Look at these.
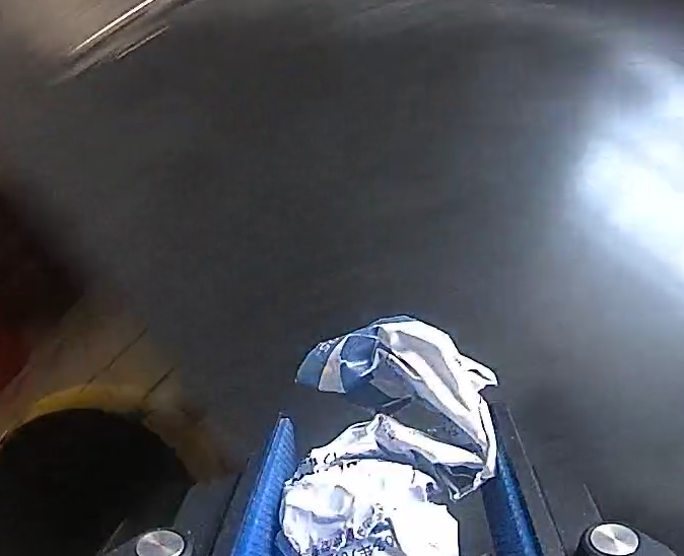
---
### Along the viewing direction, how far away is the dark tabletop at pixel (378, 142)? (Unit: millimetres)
275

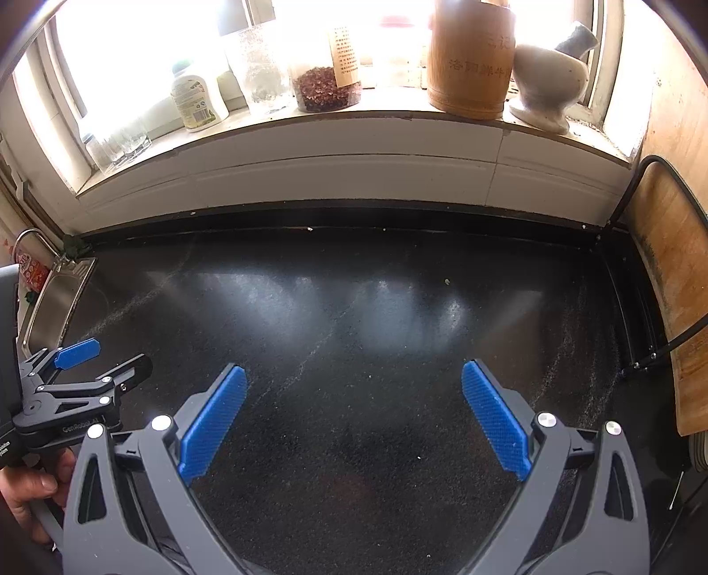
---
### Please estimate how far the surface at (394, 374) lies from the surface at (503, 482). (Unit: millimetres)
178

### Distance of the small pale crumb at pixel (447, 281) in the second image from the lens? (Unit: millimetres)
329

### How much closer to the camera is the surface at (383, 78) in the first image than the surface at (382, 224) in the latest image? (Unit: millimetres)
88

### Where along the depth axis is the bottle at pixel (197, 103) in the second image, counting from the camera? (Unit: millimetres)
268

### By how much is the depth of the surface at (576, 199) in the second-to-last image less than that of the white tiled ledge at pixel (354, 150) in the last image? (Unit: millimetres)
44

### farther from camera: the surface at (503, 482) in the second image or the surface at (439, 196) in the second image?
surface at (439, 196) in the second image

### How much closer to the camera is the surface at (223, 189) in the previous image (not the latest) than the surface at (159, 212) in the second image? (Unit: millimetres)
157

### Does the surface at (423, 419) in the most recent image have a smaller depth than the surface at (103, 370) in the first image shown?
yes

